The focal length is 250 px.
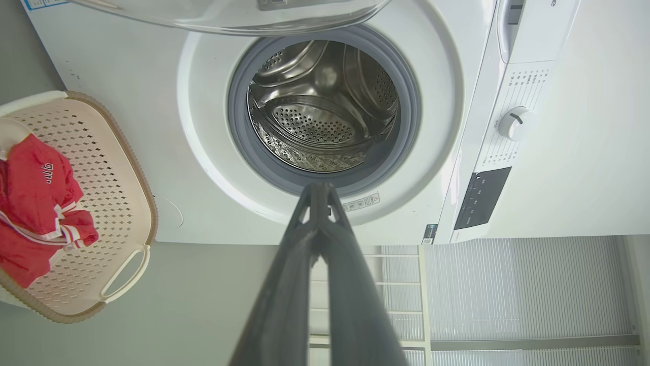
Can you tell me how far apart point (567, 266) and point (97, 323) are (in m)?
2.753

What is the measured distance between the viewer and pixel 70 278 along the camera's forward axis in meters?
0.398

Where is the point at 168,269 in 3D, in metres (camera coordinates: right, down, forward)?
(-0.463, 0.283, 0.742)

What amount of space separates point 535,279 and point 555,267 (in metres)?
0.177

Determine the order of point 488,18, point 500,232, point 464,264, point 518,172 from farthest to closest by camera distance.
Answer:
point 464,264
point 500,232
point 518,172
point 488,18

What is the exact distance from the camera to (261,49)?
39.8cm

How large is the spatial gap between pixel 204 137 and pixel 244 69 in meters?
0.158

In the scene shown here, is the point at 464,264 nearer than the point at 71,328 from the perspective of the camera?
No

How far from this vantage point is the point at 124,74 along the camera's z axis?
413 millimetres

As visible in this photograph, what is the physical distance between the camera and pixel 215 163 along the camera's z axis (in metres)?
0.517

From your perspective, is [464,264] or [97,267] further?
[464,264]

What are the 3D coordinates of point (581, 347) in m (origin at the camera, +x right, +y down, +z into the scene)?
(2.051, 1.370, 1.827)

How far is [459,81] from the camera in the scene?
392 mm

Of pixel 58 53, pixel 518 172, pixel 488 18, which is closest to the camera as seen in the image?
pixel 488 18

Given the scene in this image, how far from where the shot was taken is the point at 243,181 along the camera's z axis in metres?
0.540

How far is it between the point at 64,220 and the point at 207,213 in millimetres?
247

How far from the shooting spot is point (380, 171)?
0.506 metres

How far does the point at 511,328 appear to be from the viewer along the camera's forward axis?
193.3 centimetres

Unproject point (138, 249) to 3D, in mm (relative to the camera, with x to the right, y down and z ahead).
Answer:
(-348, 140, 465)

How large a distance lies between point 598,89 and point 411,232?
0.425 meters

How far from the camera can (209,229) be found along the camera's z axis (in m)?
0.610

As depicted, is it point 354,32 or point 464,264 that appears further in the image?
point 464,264

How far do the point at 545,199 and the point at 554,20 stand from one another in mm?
389
